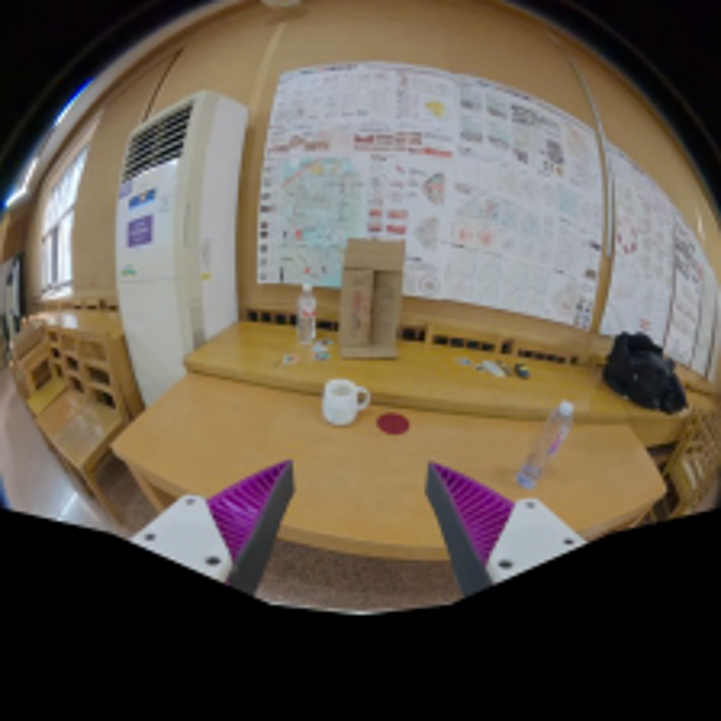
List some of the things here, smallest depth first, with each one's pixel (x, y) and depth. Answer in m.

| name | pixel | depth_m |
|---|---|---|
| clear plastic bottle | [555, 429] | 0.468 |
| white air conditioner | [178, 185] | 0.657 |
| white mug | [339, 407] | 0.687 |
| dark red round coaster | [387, 423] | 0.753 |
| brown cardboard box | [371, 284] | 0.964 |
| clear plastic bottle | [307, 300] | 1.006 |
| wooden chair | [523, 349] | 1.175 |
| wooden chair | [439, 333] | 1.197 |

